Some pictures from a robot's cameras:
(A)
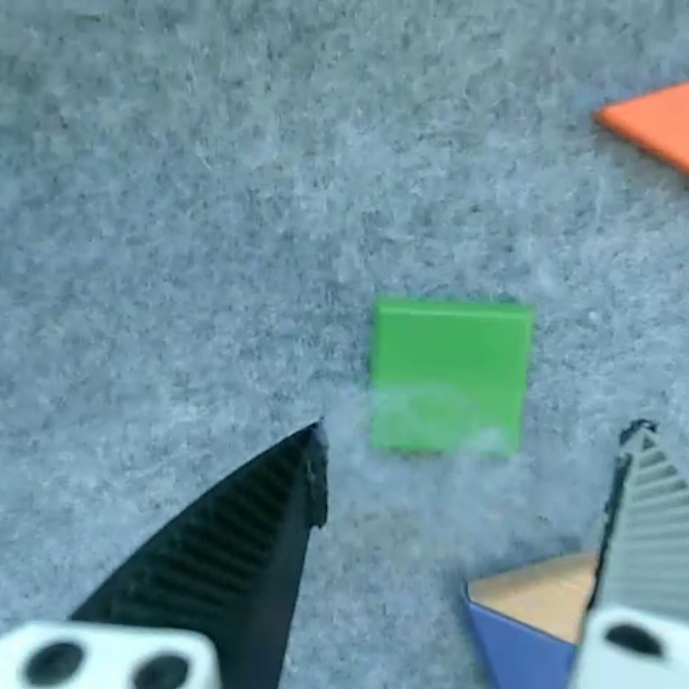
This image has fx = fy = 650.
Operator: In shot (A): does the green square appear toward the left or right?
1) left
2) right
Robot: 2
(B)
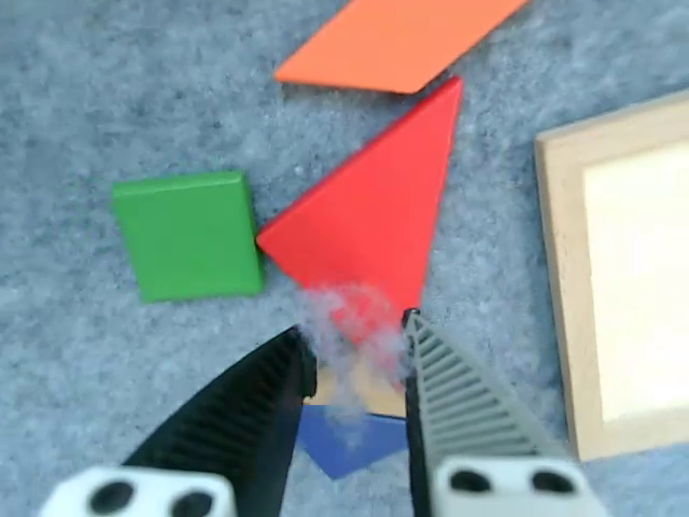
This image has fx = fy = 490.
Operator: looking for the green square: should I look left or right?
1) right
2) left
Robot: 2
